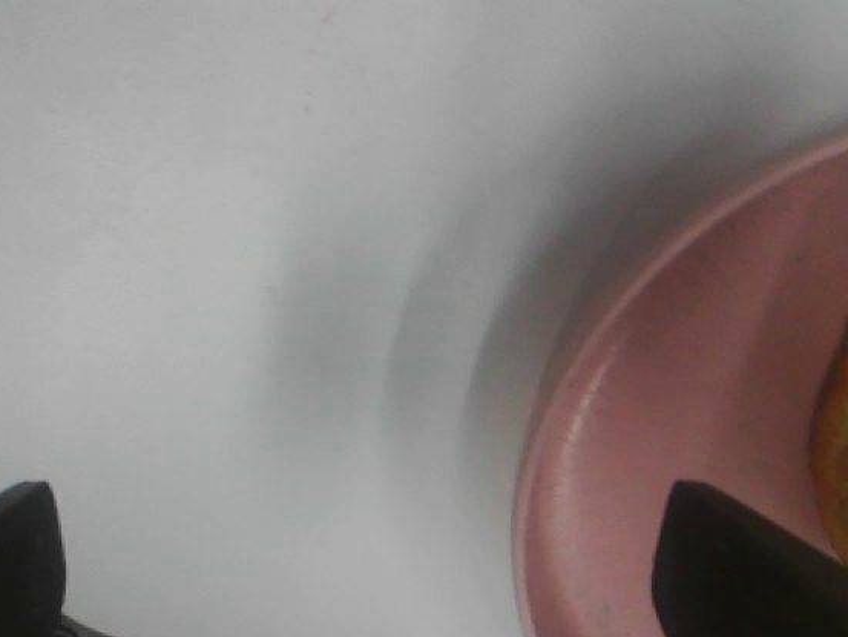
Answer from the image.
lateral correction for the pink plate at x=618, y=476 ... right
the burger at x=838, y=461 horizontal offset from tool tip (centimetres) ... 13.4 right
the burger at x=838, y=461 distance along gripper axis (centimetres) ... 8.3
